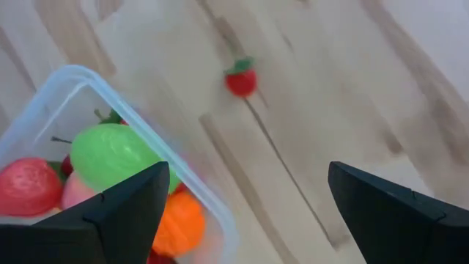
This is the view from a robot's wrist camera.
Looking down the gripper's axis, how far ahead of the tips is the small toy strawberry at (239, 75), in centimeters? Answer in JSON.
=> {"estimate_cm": 9.7}
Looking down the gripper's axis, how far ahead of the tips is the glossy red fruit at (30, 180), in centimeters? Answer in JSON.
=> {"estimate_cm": 5.3}
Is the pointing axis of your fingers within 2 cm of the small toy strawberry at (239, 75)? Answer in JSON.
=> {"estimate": false}
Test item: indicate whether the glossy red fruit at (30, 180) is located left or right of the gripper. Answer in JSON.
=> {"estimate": "left"}
